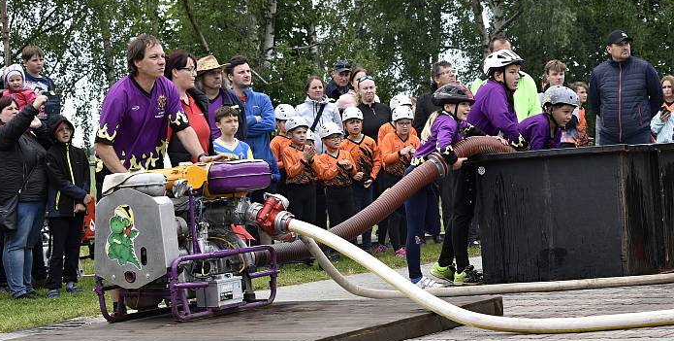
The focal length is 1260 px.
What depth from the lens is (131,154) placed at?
874 centimetres

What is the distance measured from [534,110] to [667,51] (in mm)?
34051

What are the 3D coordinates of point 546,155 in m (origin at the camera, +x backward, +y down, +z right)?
(-10.02, -0.12, 1.67)

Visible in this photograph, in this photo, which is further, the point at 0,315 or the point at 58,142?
the point at 58,142

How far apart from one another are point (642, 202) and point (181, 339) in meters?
4.54

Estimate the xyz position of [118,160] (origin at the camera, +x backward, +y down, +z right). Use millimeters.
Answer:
(-8623, -66, -1488)

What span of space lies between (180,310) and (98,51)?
94.6ft

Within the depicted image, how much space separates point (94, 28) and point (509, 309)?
94.8ft

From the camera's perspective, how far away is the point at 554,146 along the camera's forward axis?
37.1 ft

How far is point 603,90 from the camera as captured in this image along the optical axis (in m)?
13.7

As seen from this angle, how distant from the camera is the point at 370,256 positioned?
25.1 ft

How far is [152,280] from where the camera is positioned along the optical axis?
773 centimetres

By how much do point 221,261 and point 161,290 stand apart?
1.40 ft

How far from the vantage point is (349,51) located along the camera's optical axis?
95.5 feet

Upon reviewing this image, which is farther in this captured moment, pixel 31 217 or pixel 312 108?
pixel 312 108

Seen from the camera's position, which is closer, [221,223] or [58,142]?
[221,223]

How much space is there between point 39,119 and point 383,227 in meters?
4.91

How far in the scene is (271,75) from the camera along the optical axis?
2596cm

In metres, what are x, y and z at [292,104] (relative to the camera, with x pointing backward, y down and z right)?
(-25.38, -1.33, -0.90)

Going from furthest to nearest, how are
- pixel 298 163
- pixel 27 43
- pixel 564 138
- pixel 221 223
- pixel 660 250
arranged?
pixel 27 43
pixel 298 163
pixel 564 138
pixel 660 250
pixel 221 223

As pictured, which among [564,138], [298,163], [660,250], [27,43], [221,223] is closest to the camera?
[221,223]

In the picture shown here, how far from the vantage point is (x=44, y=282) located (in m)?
13.5

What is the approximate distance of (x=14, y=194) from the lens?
1236cm
